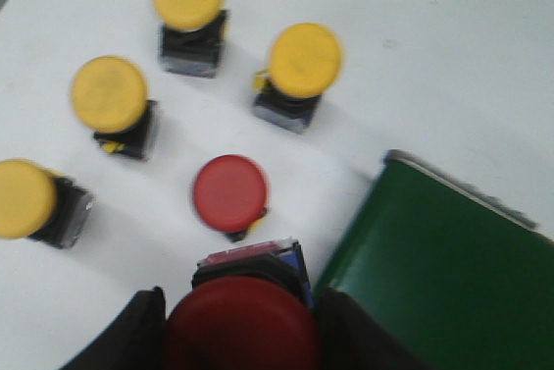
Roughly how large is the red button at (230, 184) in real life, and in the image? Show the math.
True span ≈ 3.8 cm
Edge pixels: (230, 155), (230, 232)
Span in the image = 232 - 155 = 77 px
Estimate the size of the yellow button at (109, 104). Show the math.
True span ≈ 3.8 cm
Edge pixels: (109, 56), (109, 132)
Span in the image = 132 - 56 = 76 px
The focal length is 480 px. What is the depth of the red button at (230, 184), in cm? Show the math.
Depth = focal length × true span / span in the image = 480 × 3.8 / 77 = 23.7 cm
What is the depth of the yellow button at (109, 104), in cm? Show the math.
Depth = focal length × true span / span in the image = 480 × 3.8 / 76 = 24.0 cm
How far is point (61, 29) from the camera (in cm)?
31.9
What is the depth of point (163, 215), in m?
0.309
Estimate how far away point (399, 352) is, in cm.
9.3
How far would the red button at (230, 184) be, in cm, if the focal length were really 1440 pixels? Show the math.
Depth = focal length × true span / span in the image = 1440 × 3.8 / 77 = 71.1 cm
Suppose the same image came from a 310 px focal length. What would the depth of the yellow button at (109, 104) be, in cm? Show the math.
Depth = focal length × true span / span in the image = 310 × 3.8 / 76 = 15.5 cm
